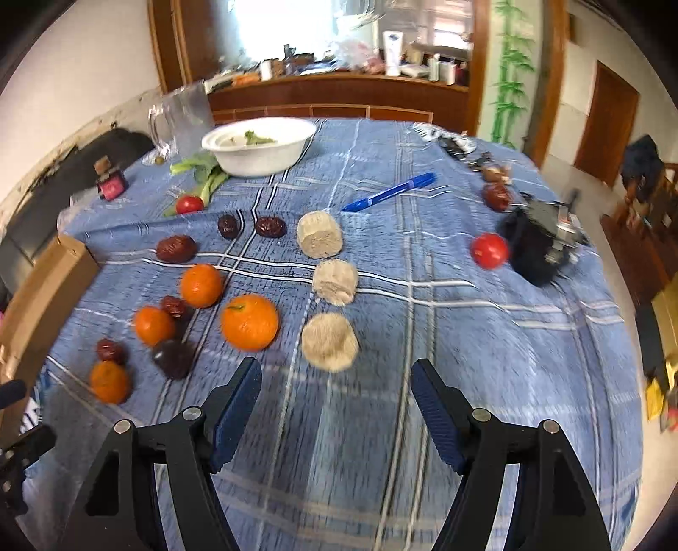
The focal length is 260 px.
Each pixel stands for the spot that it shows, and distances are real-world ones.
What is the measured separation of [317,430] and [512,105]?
3.431 ft

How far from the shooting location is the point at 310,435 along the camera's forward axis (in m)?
0.12

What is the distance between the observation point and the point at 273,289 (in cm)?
18.9

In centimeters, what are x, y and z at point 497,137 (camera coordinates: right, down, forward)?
(59.2, -56.4, 68.5)

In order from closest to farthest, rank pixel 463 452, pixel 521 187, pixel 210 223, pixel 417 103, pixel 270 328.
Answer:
1. pixel 463 452
2. pixel 270 328
3. pixel 210 223
4. pixel 521 187
5. pixel 417 103

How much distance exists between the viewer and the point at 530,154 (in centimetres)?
60.4

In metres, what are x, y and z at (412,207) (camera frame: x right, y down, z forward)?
(0.078, -0.086, 0.245)

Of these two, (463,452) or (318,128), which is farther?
(318,128)

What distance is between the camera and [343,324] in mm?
143

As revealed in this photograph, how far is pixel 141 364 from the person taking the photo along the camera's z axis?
0.495ft

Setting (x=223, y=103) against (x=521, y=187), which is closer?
(x=521, y=187)

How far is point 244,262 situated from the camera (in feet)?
0.69

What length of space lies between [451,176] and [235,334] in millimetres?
301

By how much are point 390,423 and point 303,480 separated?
0.186ft

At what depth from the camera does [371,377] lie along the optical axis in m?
0.14

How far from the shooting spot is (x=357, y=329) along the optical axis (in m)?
0.17

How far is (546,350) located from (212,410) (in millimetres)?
206

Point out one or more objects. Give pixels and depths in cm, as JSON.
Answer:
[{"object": "small black pouch", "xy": [535, 250], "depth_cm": 15.9}, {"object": "blue pen", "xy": [390, 192], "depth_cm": 25.8}]
